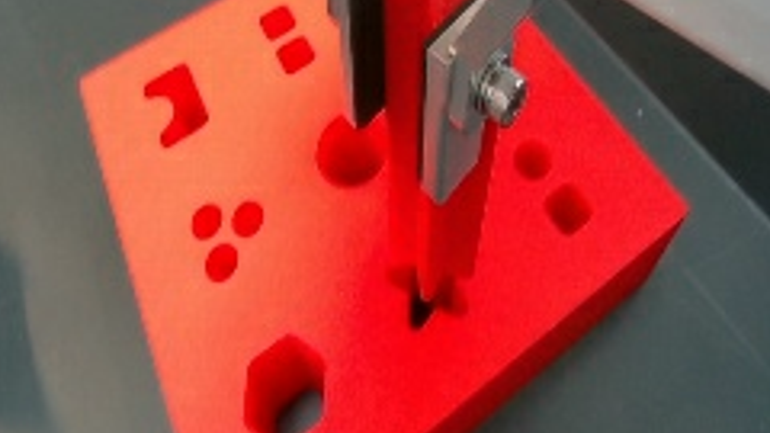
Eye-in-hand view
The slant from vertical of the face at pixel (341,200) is 90°.
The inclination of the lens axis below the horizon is 56°.
